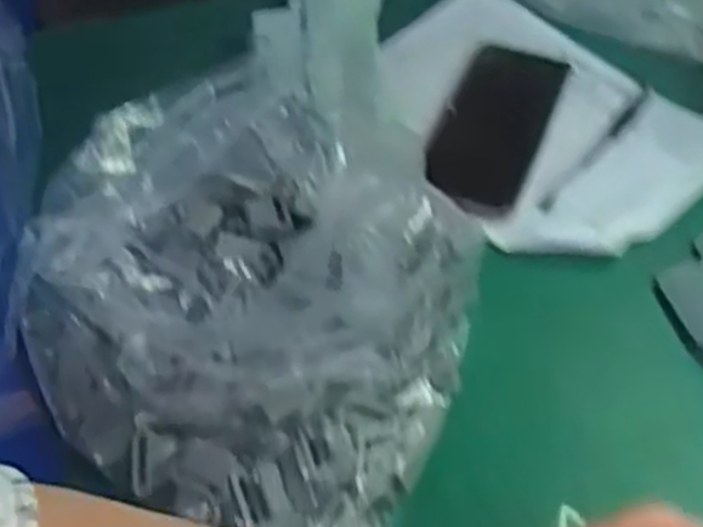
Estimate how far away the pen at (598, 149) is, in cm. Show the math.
Opposite edges: (646, 91), (540, 210)
Real span across the view ~ 11.6 cm
Apparent span = sqrt((646 - 540)**2 + (210 - 91)**2) = 159 px
Focal length ~ 960 px
Distance = focal length * real span / apparent span = 960 * 11.6 / 159 = 70.0 cm
